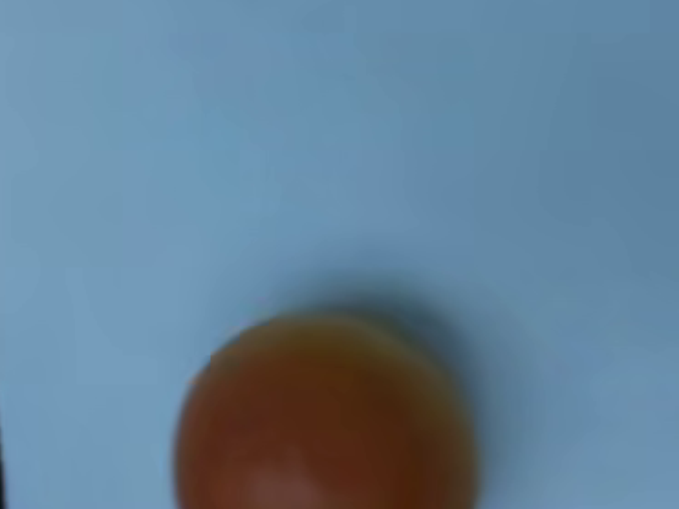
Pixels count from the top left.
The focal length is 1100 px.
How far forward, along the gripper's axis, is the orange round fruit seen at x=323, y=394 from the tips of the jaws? 79 mm
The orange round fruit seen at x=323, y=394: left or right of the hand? left
